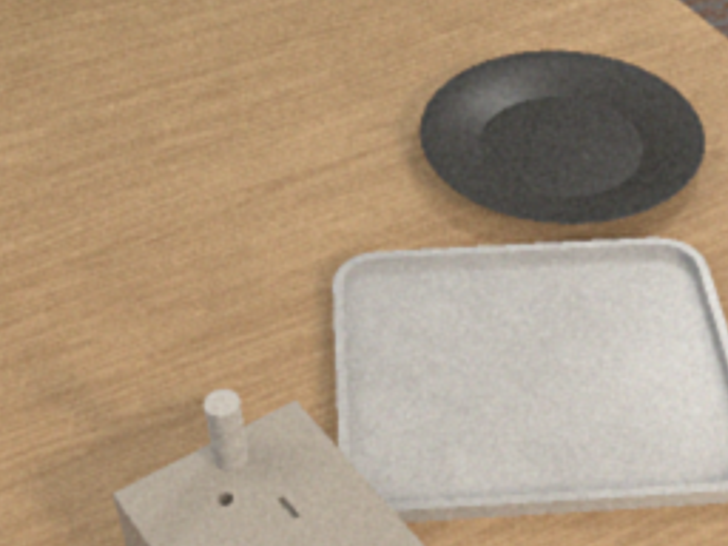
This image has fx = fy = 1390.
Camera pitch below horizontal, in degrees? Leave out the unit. 43
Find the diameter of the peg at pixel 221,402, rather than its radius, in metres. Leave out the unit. 0.022
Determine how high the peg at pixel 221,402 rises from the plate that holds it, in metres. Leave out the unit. 0.054
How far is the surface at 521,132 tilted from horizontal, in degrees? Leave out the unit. 0
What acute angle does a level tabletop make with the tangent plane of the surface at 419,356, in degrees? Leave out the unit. 0
